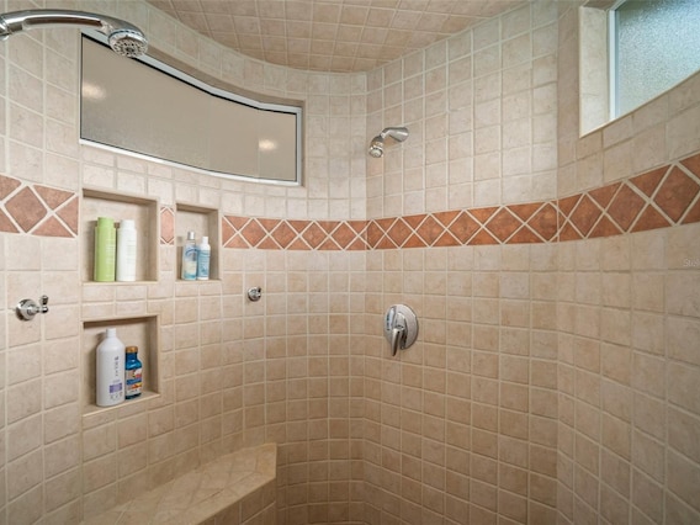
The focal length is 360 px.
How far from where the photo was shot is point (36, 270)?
1028 mm

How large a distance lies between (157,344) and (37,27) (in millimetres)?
1053

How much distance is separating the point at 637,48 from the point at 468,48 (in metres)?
0.59

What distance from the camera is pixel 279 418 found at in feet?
5.72

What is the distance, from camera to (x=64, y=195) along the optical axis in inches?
43.8

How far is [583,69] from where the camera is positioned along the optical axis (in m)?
1.26

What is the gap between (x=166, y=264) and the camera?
1.41m

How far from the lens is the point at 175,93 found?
4.96ft

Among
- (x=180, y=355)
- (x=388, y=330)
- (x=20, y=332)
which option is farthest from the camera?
(x=388, y=330)

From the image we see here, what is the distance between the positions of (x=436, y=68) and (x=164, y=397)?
1.82m

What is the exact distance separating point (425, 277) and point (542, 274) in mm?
459

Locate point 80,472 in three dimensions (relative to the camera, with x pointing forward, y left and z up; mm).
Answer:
(1148, 901, -702)

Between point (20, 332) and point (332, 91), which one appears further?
point (332, 91)

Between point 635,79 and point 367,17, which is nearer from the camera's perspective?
point 635,79

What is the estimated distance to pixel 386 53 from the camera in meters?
1.69

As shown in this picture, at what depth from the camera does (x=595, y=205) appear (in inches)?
47.4

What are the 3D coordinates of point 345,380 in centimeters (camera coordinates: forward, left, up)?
(182, 3, -60)

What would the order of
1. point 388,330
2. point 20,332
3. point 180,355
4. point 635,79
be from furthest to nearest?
point 388,330 → point 180,355 → point 635,79 → point 20,332

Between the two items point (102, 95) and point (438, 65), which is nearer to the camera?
point (102, 95)

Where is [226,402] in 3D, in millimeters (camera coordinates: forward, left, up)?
(1602, 568, -639)

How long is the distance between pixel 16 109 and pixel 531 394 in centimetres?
195

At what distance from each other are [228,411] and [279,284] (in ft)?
2.05

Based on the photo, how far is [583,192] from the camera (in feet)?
4.11
